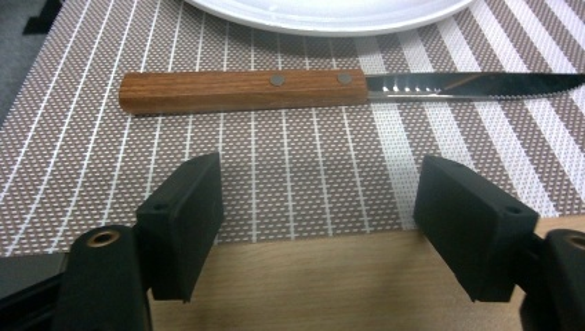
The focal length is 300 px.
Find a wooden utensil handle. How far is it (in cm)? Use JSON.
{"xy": [210, 91], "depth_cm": 11.6}
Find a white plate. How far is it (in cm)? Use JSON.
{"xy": [378, 22], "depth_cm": 12.9}
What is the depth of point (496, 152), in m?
0.117
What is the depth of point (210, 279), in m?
0.093
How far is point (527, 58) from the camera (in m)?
0.143
